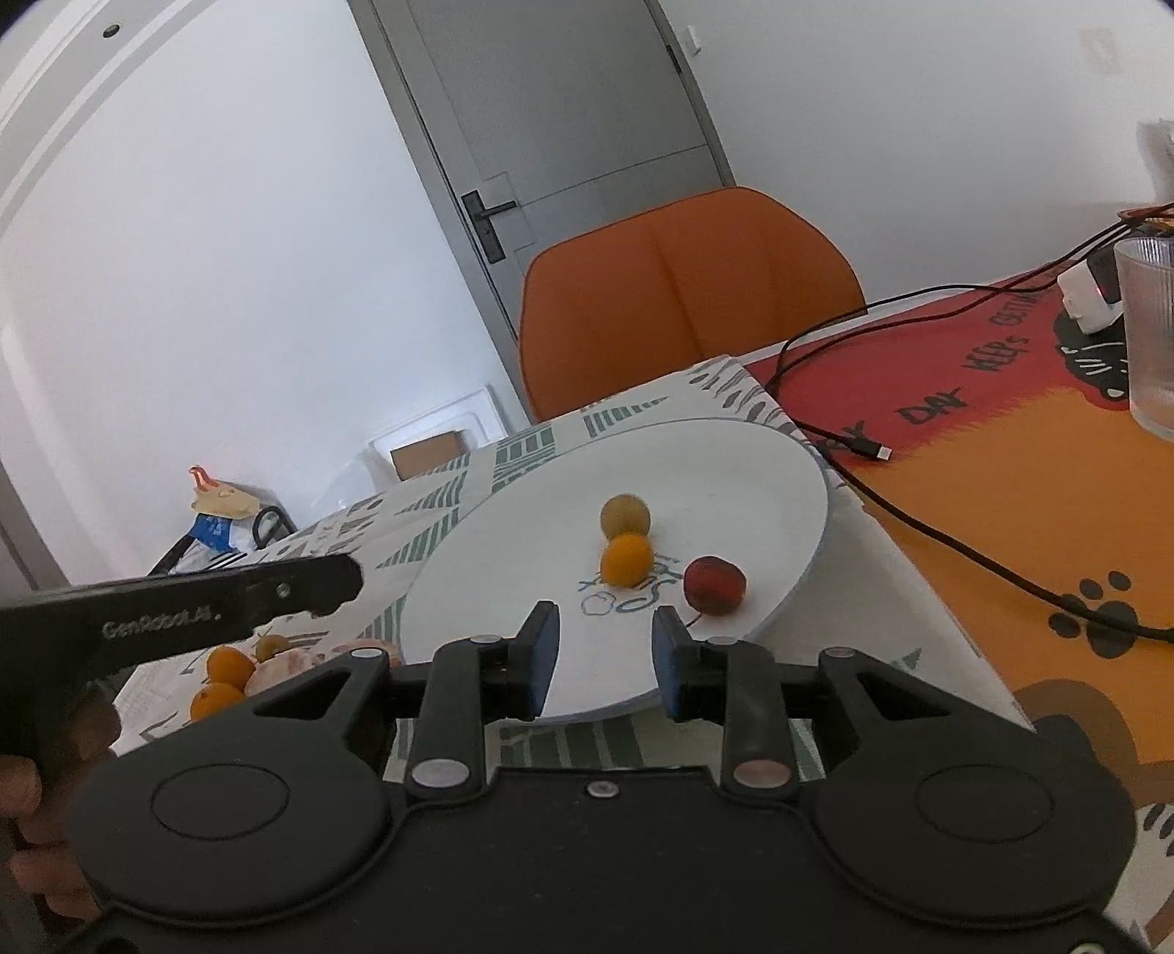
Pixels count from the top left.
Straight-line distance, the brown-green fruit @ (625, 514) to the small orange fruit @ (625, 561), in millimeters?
29 mm
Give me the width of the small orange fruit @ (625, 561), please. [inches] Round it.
1 in
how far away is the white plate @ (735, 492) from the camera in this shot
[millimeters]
268 mm
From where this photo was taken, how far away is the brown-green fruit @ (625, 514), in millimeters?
273 mm
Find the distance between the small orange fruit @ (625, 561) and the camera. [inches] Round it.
10 in
